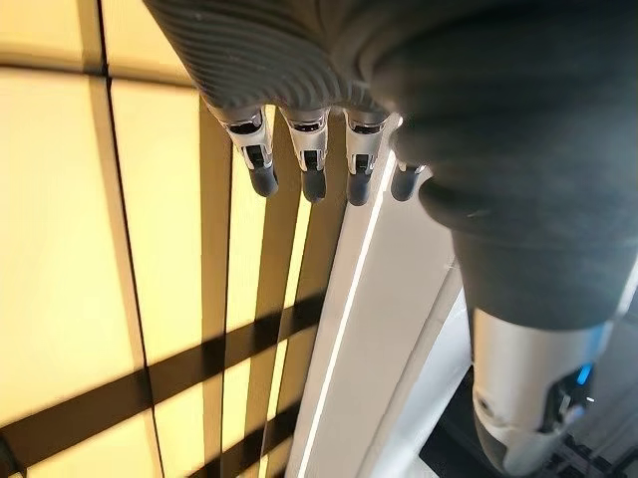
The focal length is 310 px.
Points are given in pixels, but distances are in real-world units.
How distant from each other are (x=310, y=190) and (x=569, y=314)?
0.135m

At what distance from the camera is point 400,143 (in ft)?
0.219

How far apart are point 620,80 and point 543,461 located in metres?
0.086

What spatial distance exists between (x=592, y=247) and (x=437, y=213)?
1.10 inches

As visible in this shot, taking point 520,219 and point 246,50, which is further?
point 246,50

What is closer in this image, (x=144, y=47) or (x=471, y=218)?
(x=471, y=218)

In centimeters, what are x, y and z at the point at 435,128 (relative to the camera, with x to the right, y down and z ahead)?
(2.0, -2.3, 5.8)

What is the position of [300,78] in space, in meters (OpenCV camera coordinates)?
(-0.007, -0.052, 0.092)

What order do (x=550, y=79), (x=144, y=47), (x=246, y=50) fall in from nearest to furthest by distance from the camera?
(x=550, y=79) → (x=246, y=50) → (x=144, y=47)

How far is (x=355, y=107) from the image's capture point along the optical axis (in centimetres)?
10.5

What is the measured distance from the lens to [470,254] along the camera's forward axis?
2.52 inches

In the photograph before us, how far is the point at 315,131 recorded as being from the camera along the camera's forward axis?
14.4cm

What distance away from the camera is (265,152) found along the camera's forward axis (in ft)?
0.450

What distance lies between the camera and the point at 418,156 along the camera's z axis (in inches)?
2.52

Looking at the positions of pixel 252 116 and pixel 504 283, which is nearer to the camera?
pixel 504 283

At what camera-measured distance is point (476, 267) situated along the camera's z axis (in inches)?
2.53

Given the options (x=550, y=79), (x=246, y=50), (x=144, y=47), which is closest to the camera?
(x=550, y=79)

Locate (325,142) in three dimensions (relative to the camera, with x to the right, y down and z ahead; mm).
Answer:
(0, -58, 160)

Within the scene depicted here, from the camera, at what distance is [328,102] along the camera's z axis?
0.101 metres

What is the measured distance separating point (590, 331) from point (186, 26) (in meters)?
0.114

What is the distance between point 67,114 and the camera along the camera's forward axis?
216mm

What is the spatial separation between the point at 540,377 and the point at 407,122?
59 mm
